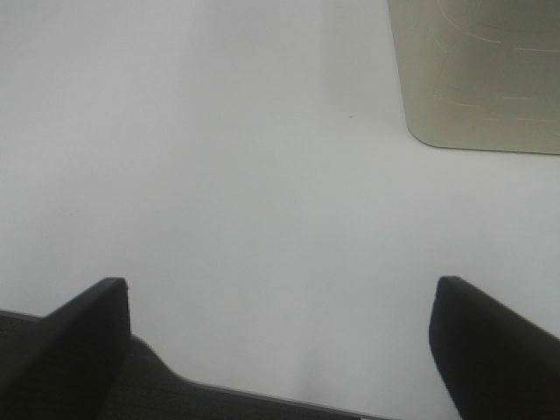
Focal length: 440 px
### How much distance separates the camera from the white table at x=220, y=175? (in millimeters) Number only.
414

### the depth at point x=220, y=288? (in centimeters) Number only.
35.4

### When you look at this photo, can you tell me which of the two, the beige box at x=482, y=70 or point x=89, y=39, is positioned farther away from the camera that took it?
point x=89, y=39

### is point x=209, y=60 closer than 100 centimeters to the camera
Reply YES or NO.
YES

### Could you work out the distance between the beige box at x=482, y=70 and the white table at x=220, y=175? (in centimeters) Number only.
23.8

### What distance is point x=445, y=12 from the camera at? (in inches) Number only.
12.5

